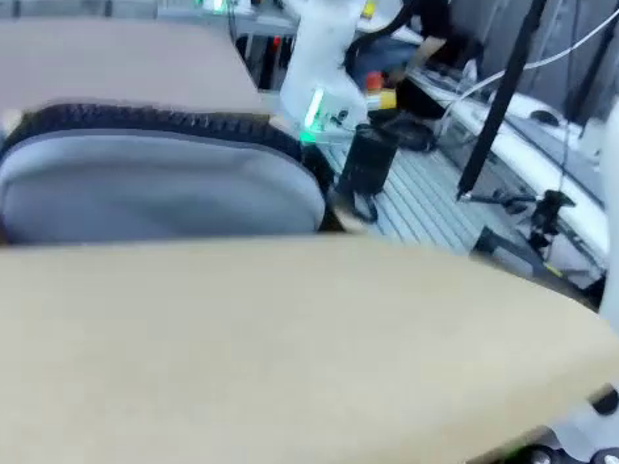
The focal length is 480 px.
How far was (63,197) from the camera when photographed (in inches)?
9.35

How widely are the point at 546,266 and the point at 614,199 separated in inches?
18.73

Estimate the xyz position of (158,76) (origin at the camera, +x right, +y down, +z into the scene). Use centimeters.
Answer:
(-22.7, -23.8, 67.4)

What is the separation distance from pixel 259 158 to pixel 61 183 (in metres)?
0.111

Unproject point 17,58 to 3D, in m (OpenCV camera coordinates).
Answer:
(-0.474, -0.294, 0.646)

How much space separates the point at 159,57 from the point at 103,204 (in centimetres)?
59.5

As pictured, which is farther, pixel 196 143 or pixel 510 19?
pixel 510 19

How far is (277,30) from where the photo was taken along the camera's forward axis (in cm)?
184.6

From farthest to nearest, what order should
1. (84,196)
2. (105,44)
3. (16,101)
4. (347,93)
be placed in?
1. (347,93)
2. (105,44)
3. (16,101)
4. (84,196)

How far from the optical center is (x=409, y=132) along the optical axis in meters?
1.055

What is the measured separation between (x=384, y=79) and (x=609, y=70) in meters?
2.684

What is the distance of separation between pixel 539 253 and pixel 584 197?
15.8 cm

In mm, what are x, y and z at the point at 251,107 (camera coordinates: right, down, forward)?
(-80, -176, 653)

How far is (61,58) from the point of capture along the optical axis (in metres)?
0.673

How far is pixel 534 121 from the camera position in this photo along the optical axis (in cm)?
111.2

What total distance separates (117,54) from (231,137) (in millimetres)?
602

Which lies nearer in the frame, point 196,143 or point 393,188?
point 196,143

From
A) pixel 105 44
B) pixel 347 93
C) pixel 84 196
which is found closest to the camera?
pixel 84 196

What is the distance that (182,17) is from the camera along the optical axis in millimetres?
1760

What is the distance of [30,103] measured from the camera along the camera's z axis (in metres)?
0.529

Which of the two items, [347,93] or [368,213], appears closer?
[368,213]

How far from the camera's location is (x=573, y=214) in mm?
756

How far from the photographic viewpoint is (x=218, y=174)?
0.260 metres
